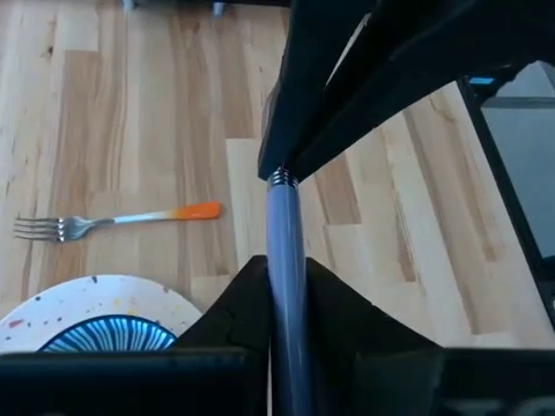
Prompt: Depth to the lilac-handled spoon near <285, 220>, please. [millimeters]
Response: ~93 millimeters

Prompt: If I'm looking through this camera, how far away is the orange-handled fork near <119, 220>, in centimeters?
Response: ~32.4 centimeters

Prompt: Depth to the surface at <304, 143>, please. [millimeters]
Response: ~98 millimeters

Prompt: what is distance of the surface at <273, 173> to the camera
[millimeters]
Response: ~102 millimeters

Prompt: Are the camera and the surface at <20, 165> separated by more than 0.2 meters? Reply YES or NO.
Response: YES

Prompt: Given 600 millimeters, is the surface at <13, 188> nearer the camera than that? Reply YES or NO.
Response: YES

